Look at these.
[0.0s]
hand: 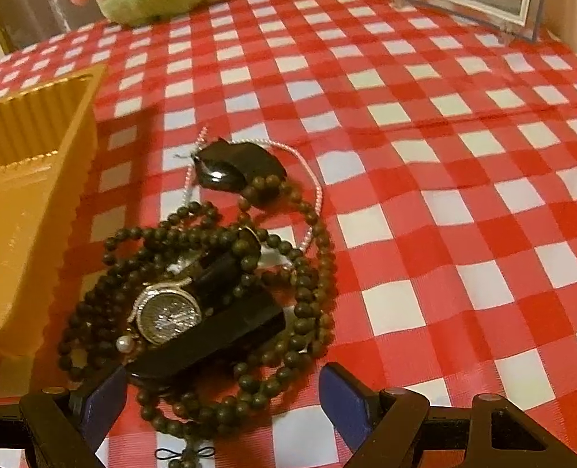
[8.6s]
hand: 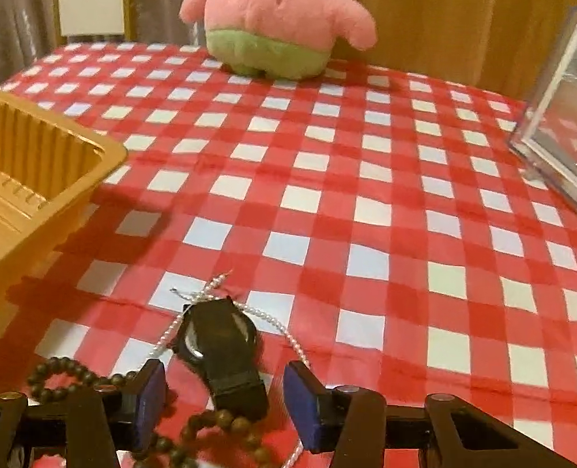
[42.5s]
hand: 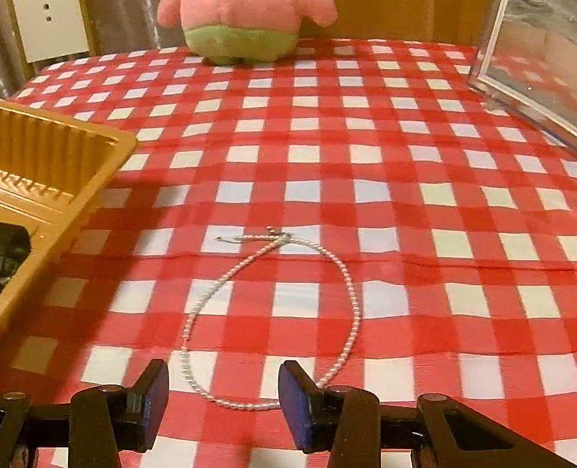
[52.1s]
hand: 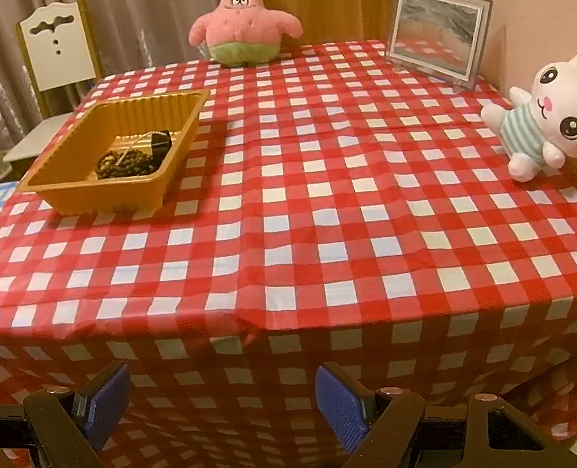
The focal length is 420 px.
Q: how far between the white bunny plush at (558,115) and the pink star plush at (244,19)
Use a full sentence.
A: The straight-line distance between the white bunny plush at (558,115) and the pink star plush at (244,19) is 64.5cm.
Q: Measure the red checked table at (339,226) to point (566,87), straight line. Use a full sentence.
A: The straight-line distance between the red checked table at (339,226) and point (566,87) is 33.1cm.
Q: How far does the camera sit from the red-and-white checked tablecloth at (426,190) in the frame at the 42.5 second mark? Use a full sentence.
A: Looking through the camera, the red-and-white checked tablecloth at (426,190) in the frame at the 42.5 second mark is about 33.9cm away.
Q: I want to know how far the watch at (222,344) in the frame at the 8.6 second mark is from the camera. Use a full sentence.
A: The watch at (222,344) in the frame at the 8.6 second mark appears at a camera distance of 19.7cm.
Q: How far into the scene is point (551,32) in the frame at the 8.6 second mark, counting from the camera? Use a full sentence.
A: From the lens, point (551,32) in the frame at the 8.6 second mark is about 46.0cm away.
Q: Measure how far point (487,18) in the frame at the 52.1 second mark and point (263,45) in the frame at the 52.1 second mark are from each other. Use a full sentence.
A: From point (487,18) in the frame at the 52.1 second mark to point (263,45) in the frame at the 52.1 second mark it is 46.6cm.
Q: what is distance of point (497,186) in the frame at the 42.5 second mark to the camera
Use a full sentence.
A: In camera coordinates, point (497,186) in the frame at the 42.5 second mark has a depth of 34.0cm.
